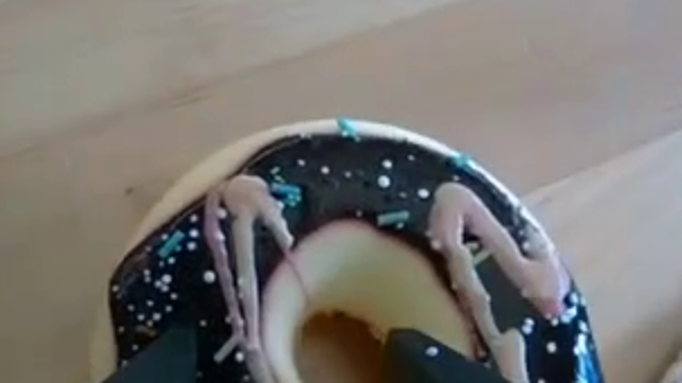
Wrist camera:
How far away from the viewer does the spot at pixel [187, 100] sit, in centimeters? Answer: 15.0 centimeters.
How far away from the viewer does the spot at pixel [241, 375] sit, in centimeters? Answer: 10.4 centimeters.
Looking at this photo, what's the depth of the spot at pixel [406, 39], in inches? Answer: 6.7 inches.
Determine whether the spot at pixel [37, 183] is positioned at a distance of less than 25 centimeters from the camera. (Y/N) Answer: Y.
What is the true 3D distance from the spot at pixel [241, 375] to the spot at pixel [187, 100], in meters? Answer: 0.067 meters.
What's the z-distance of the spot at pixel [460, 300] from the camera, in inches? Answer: 4.7 inches.
